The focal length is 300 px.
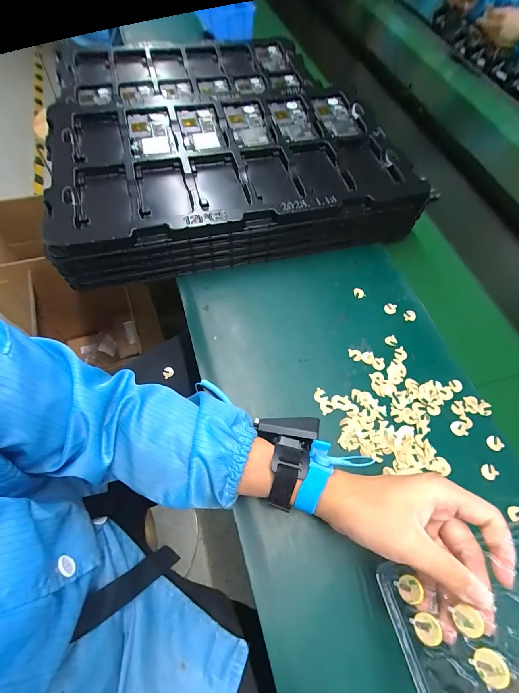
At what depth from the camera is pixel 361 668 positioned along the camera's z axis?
11.53 inches

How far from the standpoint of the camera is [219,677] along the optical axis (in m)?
0.377

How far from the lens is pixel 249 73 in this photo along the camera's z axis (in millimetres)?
687

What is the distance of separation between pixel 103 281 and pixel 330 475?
399mm

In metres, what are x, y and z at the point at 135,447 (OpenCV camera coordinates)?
(-0.126, 0.102, 0.308)

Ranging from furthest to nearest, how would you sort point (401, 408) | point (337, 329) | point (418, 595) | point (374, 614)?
point (337, 329)
point (401, 408)
point (374, 614)
point (418, 595)

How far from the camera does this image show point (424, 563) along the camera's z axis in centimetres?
23.0

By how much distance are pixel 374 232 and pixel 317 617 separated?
535mm

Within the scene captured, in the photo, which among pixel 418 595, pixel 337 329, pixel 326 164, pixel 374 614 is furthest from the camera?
pixel 326 164

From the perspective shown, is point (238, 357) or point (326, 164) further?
point (326, 164)

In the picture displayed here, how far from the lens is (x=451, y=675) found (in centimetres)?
22.2

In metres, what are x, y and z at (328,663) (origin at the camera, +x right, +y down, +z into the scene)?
(0.067, 0.308, 0.294)

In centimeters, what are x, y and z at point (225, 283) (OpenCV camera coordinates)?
(-5.4, -10.0, 48.5)

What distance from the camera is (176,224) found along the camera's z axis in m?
0.410

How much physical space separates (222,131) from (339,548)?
653 mm

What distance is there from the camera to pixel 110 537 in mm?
403

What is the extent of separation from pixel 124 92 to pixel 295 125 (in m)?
0.337

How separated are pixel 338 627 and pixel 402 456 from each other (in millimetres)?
188

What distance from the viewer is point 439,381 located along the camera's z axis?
1.372ft

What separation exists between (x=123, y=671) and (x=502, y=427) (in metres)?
0.549

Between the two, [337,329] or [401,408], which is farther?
[337,329]

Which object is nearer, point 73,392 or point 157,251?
point 73,392

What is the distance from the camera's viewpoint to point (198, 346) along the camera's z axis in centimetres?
43.4
